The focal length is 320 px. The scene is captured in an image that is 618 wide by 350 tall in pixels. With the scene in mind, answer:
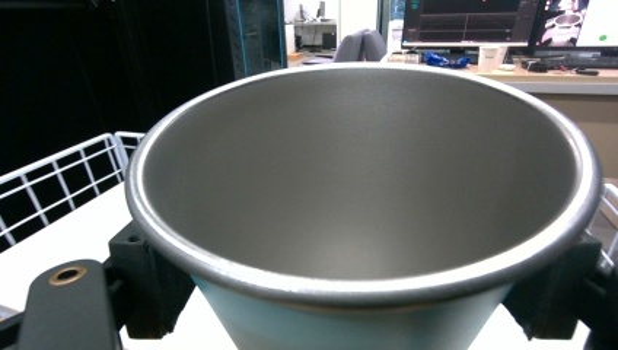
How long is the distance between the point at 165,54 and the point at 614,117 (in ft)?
5.810

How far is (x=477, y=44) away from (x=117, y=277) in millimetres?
1840

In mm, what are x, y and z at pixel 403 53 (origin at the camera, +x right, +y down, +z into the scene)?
(484, -622, 1618)

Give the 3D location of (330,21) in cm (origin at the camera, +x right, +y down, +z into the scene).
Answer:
(33.0, -233.6, 480.6)

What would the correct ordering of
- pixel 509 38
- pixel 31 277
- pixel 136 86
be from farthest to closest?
pixel 509 38 > pixel 136 86 > pixel 31 277

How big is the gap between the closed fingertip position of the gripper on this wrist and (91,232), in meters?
0.234

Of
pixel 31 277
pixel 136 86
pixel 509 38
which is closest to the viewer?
pixel 31 277

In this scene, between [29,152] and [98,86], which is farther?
[98,86]

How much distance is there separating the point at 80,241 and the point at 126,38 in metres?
1.251

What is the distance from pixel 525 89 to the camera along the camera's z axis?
3.980 feet

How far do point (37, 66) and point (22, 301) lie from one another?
1.137 meters

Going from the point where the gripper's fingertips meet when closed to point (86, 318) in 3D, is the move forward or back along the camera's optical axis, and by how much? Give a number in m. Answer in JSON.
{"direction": "back", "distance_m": 0.057}

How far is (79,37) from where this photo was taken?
1.104 meters

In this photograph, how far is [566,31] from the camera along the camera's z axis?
145.8 cm

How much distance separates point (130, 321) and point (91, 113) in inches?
54.39

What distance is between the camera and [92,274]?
0.064m

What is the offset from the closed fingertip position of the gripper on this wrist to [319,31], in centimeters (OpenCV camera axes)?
(17.3, -227.7, 489.4)

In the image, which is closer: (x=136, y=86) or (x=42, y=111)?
(x=42, y=111)

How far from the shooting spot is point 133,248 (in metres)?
0.070

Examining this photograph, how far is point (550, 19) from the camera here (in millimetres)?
1457

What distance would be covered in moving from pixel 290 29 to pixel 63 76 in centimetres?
449.0

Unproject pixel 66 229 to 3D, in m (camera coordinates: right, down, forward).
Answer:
(-0.197, 0.045, 0.256)

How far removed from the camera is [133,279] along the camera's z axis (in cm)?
7.3

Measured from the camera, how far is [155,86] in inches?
53.27

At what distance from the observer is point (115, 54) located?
1.247 m

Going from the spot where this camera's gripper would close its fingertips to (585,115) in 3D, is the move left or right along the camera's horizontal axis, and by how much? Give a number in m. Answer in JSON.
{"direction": "right", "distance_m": 1.072}
